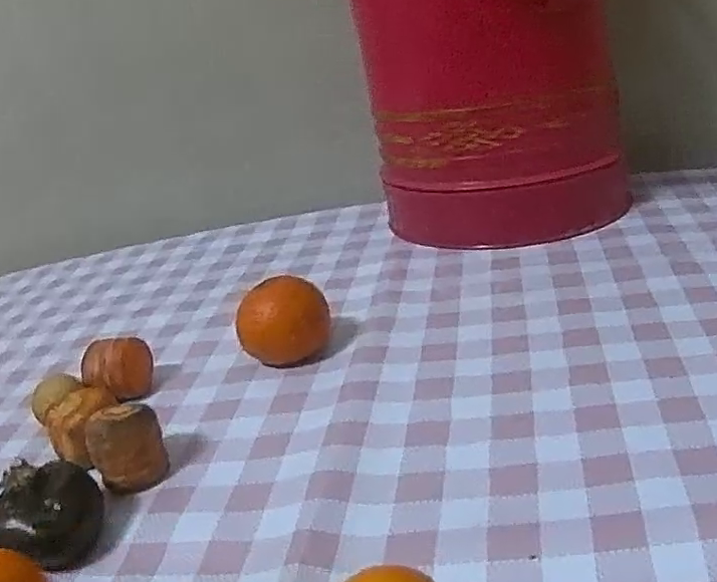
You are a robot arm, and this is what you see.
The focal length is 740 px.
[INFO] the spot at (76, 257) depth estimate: 63.0 cm
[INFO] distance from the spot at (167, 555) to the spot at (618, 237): 29.0 cm
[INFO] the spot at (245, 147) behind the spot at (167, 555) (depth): 34.5 cm
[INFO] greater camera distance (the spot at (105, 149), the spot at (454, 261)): the spot at (105, 149)
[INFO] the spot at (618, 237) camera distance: 39.4 cm
